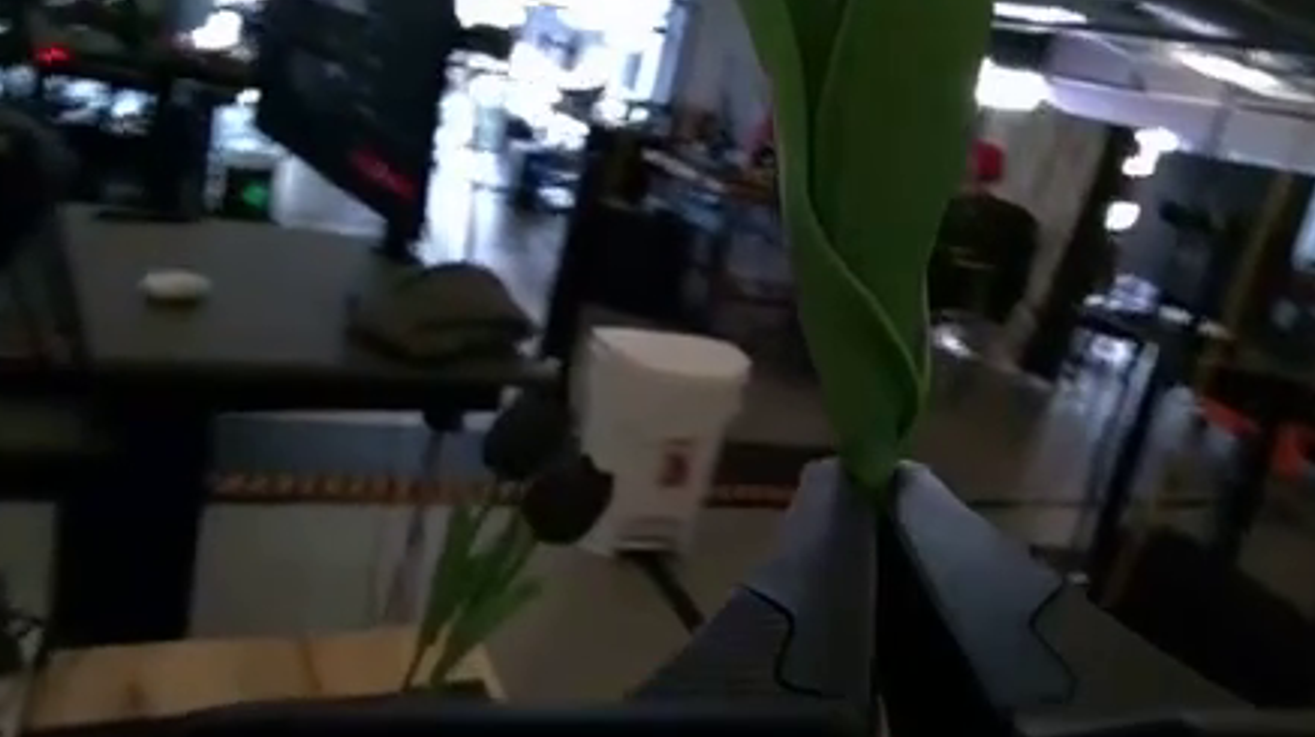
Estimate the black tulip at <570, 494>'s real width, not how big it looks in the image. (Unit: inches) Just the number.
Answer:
1.8
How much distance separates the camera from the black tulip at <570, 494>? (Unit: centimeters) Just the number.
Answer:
47.6
